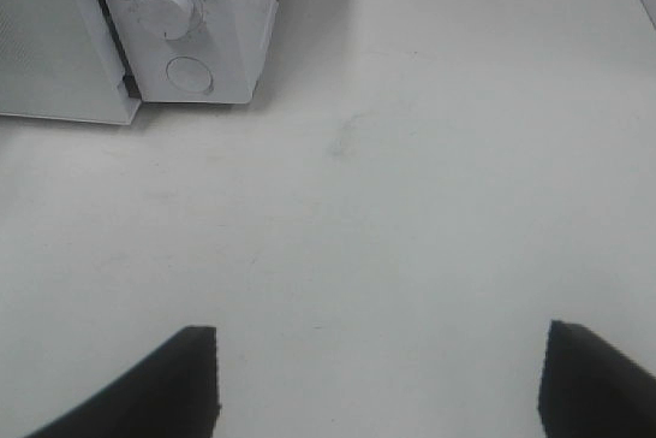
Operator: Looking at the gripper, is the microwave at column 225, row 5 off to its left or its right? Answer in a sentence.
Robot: In this image, the microwave at column 225, row 5 sits on the gripper's left.
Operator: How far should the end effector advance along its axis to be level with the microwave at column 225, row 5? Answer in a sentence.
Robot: Looking down the gripper's axis, the fingertips are behind the microwave at column 225, row 5 by 14.5in.
